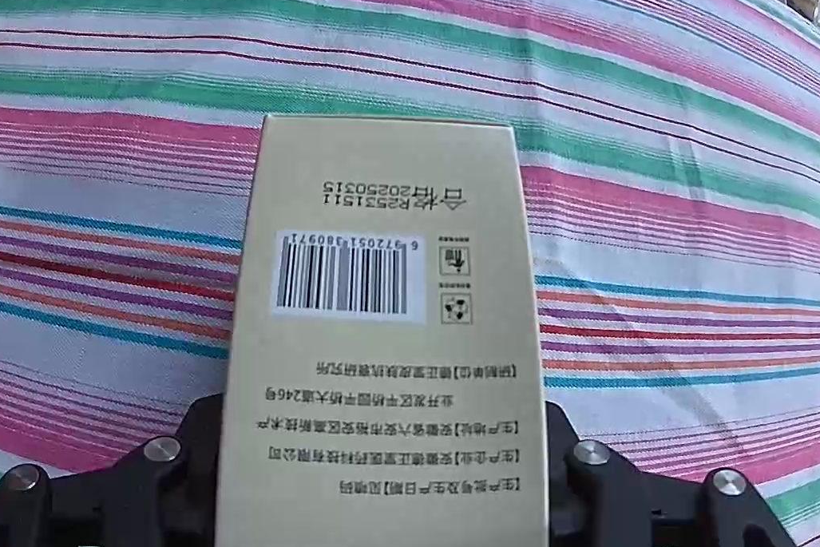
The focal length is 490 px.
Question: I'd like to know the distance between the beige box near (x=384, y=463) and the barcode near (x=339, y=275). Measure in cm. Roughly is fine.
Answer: Straight line: 3 cm.

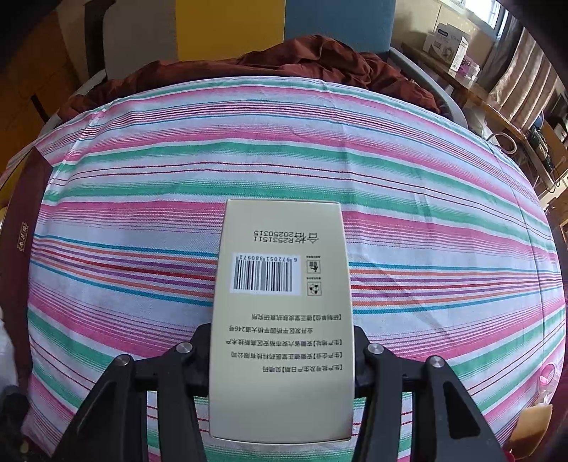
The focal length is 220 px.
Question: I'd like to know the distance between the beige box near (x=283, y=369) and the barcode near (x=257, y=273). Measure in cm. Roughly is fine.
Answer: Straight line: 4 cm.

